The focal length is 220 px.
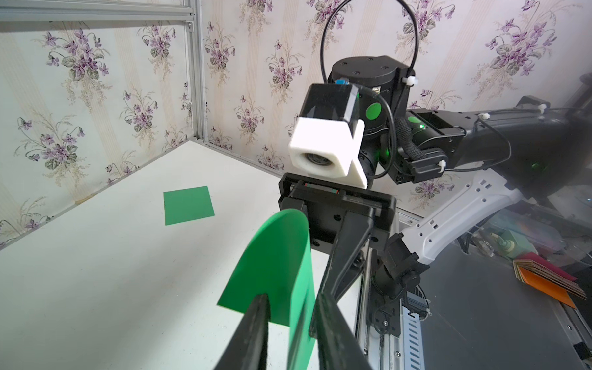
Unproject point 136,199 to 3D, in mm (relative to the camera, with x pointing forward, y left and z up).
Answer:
(590, 427, -34)

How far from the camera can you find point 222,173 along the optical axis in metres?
0.74

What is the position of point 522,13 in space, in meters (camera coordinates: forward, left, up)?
(0.463, -0.484, 0.344)

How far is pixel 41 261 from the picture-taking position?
17.20 inches

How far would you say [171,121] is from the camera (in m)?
0.78

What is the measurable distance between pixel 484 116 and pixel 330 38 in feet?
1.55

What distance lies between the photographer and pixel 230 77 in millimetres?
772

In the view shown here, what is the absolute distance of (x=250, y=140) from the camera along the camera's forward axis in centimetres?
87.9

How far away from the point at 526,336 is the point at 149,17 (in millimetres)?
1186

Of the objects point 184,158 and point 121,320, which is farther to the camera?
point 184,158

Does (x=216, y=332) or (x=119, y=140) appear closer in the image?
(x=216, y=332)

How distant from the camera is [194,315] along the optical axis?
1.391 ft

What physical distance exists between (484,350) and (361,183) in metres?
0.57

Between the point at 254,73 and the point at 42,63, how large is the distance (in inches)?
19.37

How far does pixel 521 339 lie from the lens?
52.8 cm

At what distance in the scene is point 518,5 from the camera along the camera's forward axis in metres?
0.46

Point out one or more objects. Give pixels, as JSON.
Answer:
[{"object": "green paper", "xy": [275, 263]}]

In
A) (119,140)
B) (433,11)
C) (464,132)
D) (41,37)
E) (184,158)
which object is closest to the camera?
(464,132)
